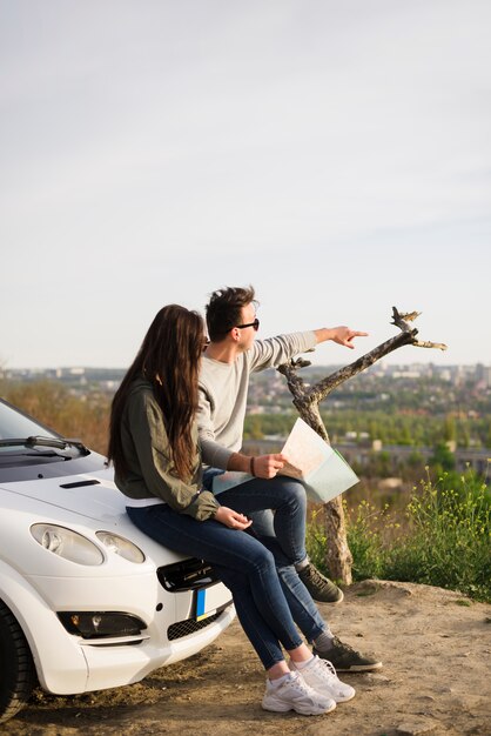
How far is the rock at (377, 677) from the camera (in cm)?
454.7
